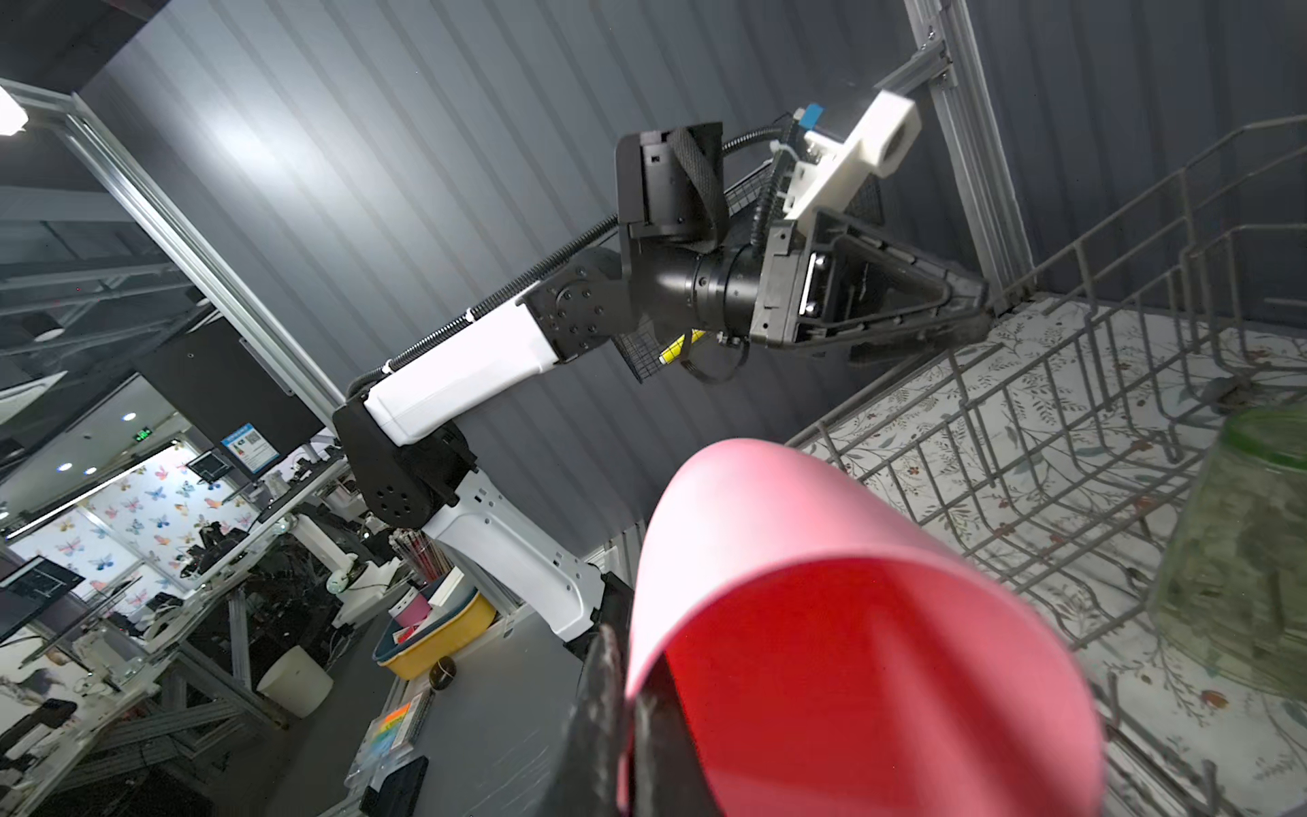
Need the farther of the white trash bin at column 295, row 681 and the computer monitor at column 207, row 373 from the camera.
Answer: The white trash bin
